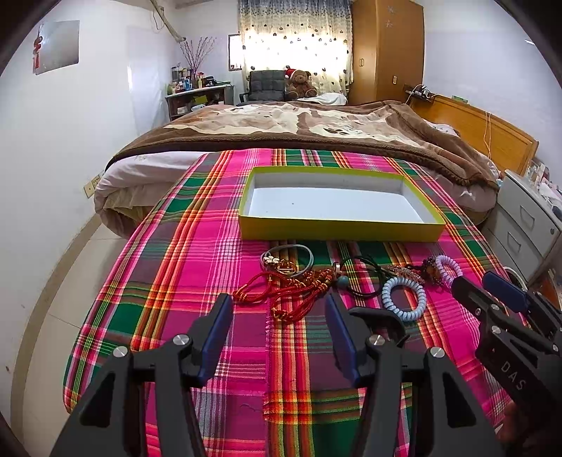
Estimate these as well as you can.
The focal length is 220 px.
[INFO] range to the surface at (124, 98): 116.2 centimetres
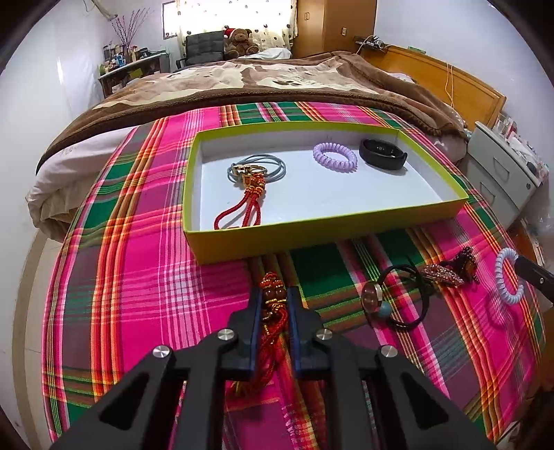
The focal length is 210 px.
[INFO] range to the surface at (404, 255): 15.2 centimetres
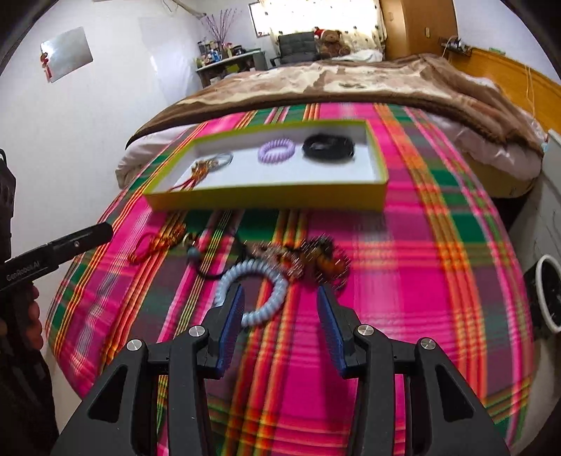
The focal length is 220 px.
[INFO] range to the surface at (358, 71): 101.6 centimetres
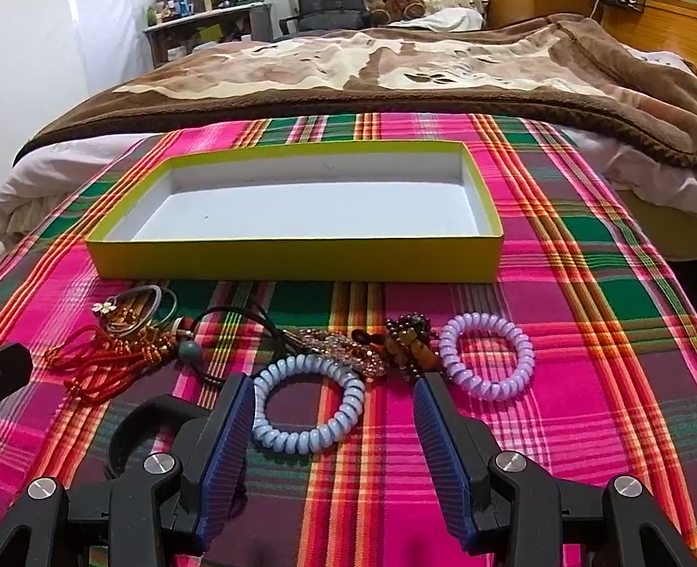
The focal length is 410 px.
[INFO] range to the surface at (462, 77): 94.8 centimetres
